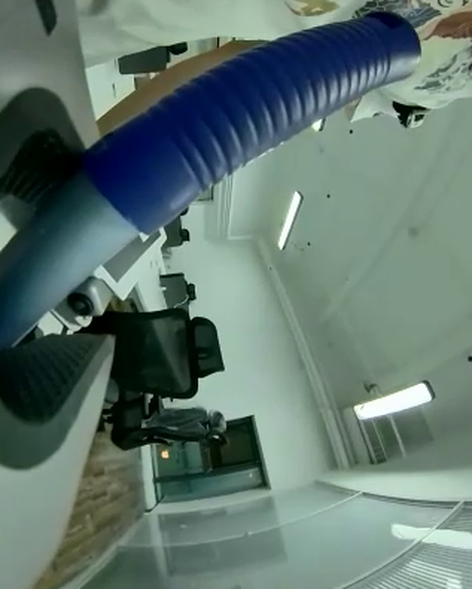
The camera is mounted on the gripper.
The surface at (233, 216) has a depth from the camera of 17.3 ft.
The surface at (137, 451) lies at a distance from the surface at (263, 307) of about 11.8 ft.
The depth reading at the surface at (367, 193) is 9.5 ft.
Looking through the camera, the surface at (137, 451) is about 9.8 ft away.
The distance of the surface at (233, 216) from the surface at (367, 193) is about 10.4 ft.
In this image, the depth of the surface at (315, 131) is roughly 11.7 ft.
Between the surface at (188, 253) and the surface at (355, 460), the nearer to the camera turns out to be the surface at (355, 460).
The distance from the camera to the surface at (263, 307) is 16.0 ft.
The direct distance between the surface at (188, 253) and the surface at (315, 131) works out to 13.0 ft.
